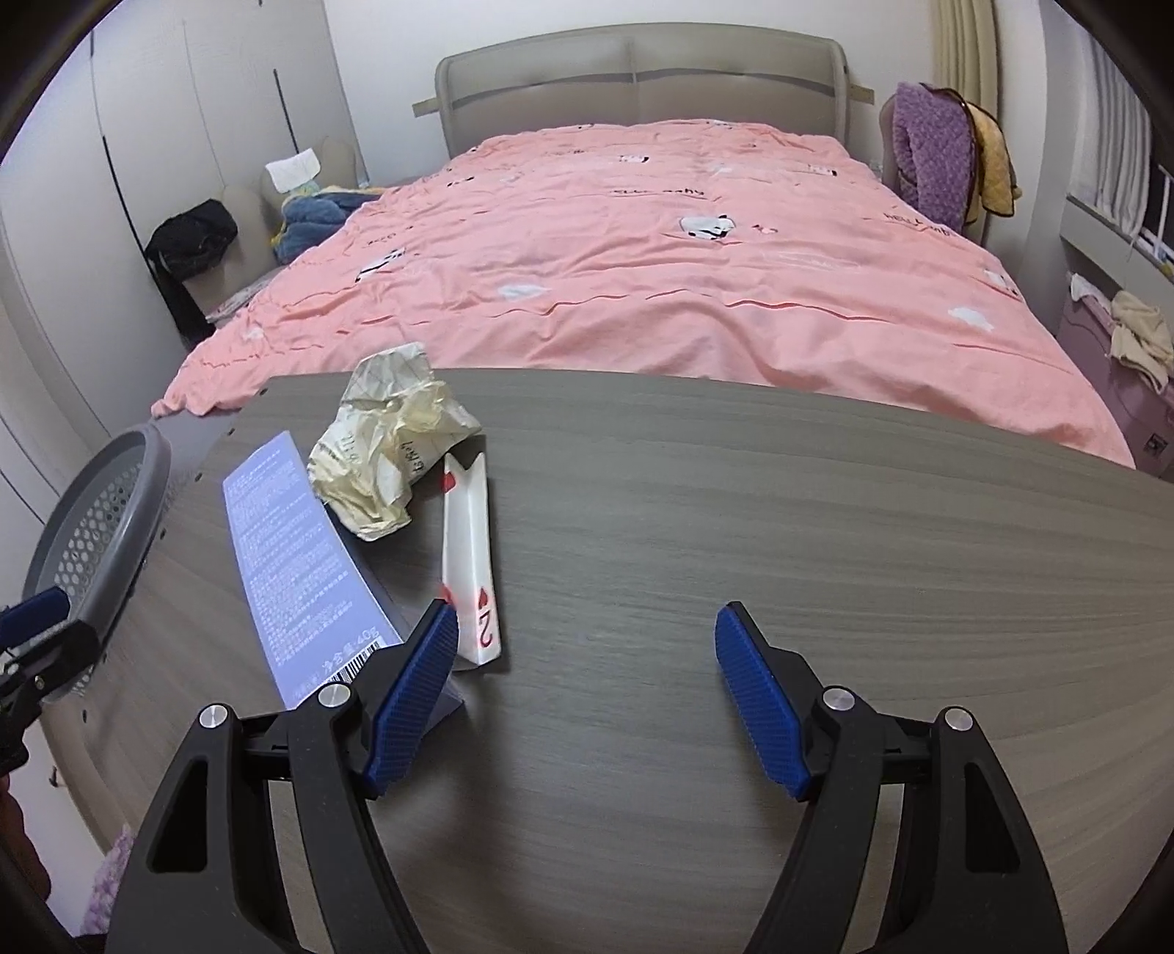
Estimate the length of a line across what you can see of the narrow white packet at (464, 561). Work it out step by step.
Real size ≈ 1.7 cm
Edges: (442, 563), (491, 559)
Size in pixels = √((491 − 442)² + (563 − 559)²) = 49 px
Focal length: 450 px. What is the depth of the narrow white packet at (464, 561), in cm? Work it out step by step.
Distance = focal length × real size ÷ size in pixels = 450 × 1.7 ÷ 49 = 15.6 cm
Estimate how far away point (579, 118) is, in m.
1.50
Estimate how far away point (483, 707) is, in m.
0.13
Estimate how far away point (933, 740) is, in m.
0.06
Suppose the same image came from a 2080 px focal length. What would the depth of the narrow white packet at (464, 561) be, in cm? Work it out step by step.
Distance = focal length × real size ÷ size in pixels = 2080 × 1.7 ÷ 49 = 72.2 cm
